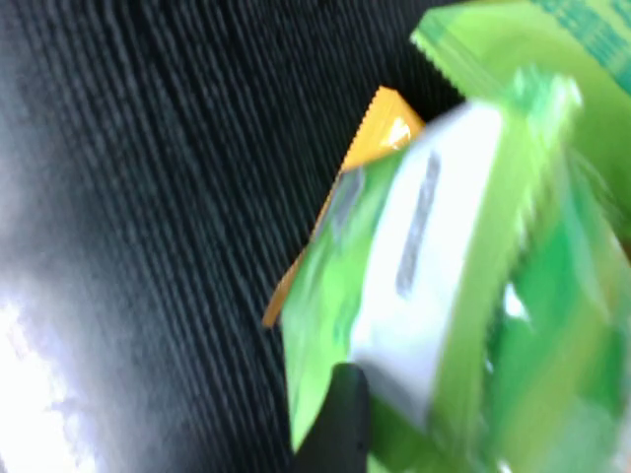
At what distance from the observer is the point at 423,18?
250 millimetres

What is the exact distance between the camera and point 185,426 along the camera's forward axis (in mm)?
287

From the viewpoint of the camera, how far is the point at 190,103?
251mm

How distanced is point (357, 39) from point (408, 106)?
3.5 centimetres

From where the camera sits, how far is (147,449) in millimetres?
288

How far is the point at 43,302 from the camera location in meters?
0.27

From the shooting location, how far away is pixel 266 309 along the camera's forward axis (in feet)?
0.91

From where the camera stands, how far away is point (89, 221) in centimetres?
26.1

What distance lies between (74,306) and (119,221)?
4.5 cm

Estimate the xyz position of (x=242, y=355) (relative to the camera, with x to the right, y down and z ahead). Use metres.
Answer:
(-0.031, 0.054, 0.282)

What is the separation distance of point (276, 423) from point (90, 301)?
0.11 meters

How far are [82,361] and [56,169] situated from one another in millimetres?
88

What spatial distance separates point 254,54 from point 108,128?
6.9 cm

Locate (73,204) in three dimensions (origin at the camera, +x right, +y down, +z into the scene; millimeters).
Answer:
(-101, -17, 258)

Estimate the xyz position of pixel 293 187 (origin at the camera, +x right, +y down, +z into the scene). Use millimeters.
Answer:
(-6, -25, 264)

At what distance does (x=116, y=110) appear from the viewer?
250 millimetres

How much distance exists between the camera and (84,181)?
0.841 feet
